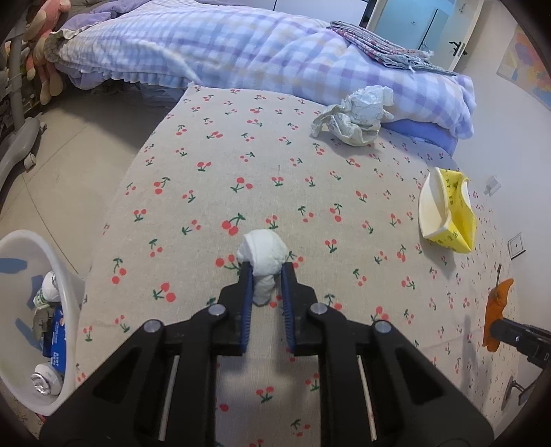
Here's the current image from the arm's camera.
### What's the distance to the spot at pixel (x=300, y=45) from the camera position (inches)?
Around 10.3 inches

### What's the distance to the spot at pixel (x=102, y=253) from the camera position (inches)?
Around 4.7 inches

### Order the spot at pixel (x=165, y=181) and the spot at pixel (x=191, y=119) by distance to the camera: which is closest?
The spot at pixel (x=165, y=181)

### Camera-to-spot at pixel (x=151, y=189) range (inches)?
Around 6.1 inches

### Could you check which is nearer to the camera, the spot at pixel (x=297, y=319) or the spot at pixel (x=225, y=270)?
The spot at pixel (x=297, y=319)

